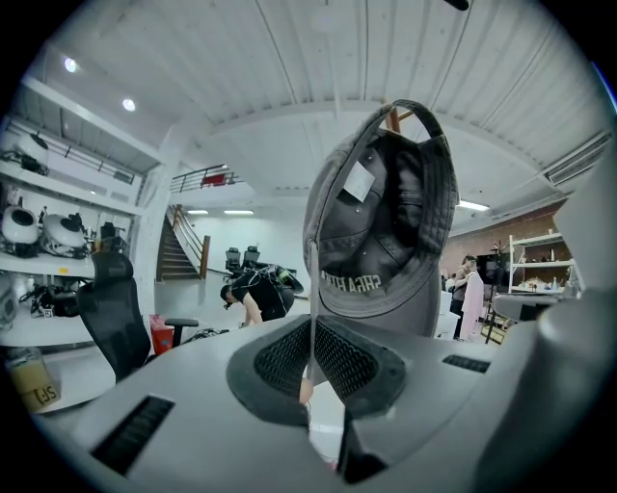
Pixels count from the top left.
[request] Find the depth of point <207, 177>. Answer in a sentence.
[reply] It's roughly 4.12 meters from the lens.
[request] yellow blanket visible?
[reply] No
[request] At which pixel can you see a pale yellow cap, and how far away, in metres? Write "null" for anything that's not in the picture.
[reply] null
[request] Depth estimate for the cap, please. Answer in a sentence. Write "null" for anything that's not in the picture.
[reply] It's roughly 0.15 meters from the lens.
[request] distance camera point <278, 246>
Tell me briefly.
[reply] Roughly 4.39 meters.
